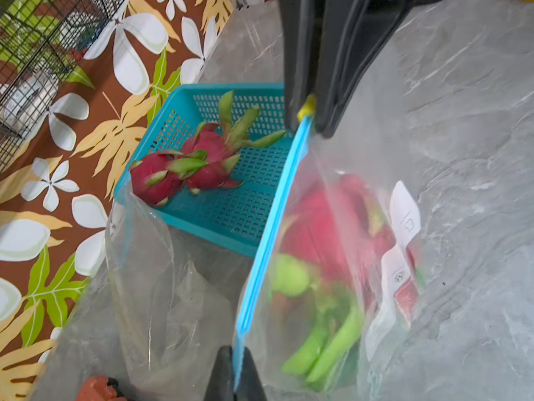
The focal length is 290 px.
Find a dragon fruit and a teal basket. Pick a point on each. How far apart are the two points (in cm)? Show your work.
Dragon fruit: pixel (159, 172), depth ~ 45.5 cm
Teal basket: pixel (223, 216), depth ~ 52.3 cm
Offset in the image plane ~ 12.2 cm
Depth offset = 52.3 - 45.5 = 6.8 cm
Distance = sqrt(offset in the image plane**2 + depth offset**2) = sqrt(12.2**2 + 6.8**2) = 14.0 cm
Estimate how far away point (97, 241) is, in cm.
65.0
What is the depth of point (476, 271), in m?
0.331
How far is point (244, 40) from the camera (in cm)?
76.3
